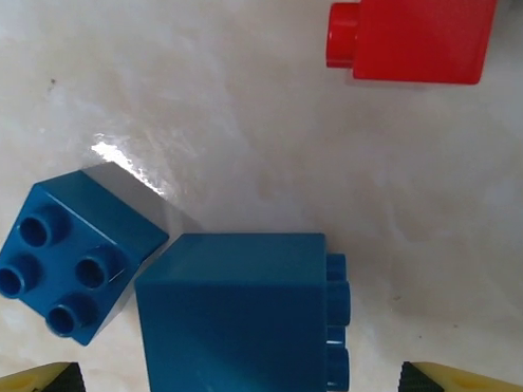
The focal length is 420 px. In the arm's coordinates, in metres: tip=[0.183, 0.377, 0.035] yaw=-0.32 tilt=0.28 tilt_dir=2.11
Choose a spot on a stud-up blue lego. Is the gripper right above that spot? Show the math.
Stud-up blue lego: at (77, 259)
Where the gripper would land: (242, 383)
Error right in the picture: about -0.041 m
Error up in the picture: about 0.024 m
Picture right, in the arm's axes = (cos(yaw), sin(yaw)) = (cos(-0.32), sin(-0.32)) = (0.949, -0.315)
Picture up, in the arm's axes = (-sin(yaw), cos(yaw)) = (0.315, 0.949)
Move = error right * picture right + error up * picture up = -0.041 * (0.949, -0.315) + 0.024 * (0.315, 0.949) = (-0.031, 0.036) m
Target = tip + move = (0.183, 0.377) + (-0.031, 0.036) = (0.152, 0.413) m
Length of the move = sqrt((-0.031)^2 + 0.036^2) = 0.048 m
Lined up (within 0.02 m)? 0.048 >= 0.02, so no
